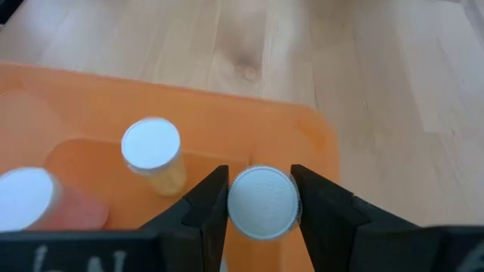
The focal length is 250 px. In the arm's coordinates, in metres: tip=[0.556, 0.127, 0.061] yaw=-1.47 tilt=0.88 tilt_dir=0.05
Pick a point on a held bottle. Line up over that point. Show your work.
Held bottle: pixel (262, 203)
Spot straight below the gripper: (265, 178)
Offset right in the picture: about -0.003 m
Offset up in the picture: about -0.015 m
Picture right, in the arm's axes = (cos(yaw), sin(yaw)) = (cos(-1.47), sin(-1.47)) = (0.101, -0.995)
Picture up, in the arm's axes = (-sin(yaw), cos(yaw)) = (0.995, 0.101)
Move = offset right * picture right + offset up * picture up = -0.003 * (0.101, -0.995) + (-0.015) * (0.995, 0.101) = (-0.015, 0.001) m
New position = tip + move = (0.556, 0.127) + (-0.015, 0.001) = (0.541, 0.128) m
Length of the move = sqrt((-0.015)^2 + 0.001^2) = 0.015 m
Lined up to begin with (within 0.02 m)? 0.015 < 0.02, so yes
